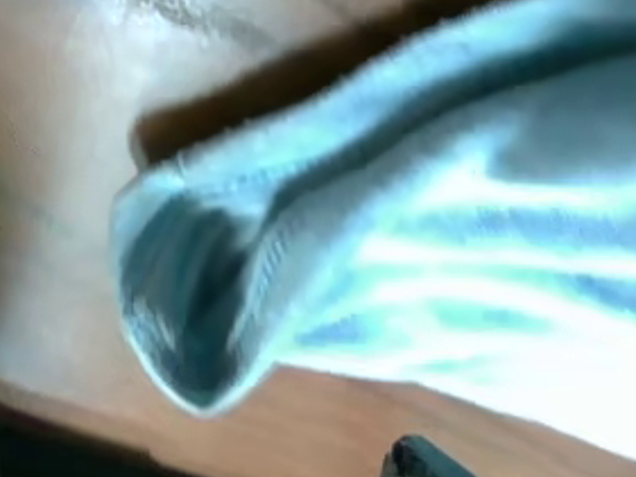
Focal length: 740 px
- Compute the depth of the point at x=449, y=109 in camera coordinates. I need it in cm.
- The estimated depth of the point at x=449, y=109 from the camera is 11 centimetres.
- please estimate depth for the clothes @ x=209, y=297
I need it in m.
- The camera is separated from the clothes @ x=209, y=297 by 0.13 metres.
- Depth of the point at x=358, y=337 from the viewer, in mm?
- Along the camera's viewing axis, the point at x=358, y=337 is 145 millimetres out.
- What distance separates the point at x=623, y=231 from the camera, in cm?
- Measured from the camera, the point at x=623, y=231 is 12 centimetres away.
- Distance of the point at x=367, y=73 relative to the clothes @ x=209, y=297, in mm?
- The real-world distance between the clothes @ x=209, y=297 and the point at x=367, y=73 is approximately 49 millimetres.
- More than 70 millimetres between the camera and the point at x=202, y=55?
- yes
